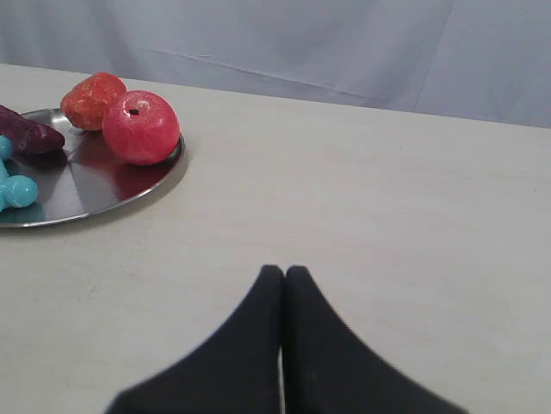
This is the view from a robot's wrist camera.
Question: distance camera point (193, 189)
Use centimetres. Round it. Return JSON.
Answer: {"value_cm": 46}

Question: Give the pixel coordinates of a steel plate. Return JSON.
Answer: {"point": [86, 185]}

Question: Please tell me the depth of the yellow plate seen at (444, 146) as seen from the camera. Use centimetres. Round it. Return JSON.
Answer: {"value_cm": null}

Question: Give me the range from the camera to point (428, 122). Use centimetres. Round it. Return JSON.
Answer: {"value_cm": 62}

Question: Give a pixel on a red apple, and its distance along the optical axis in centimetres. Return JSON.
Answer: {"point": [140, 127], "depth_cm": 45}

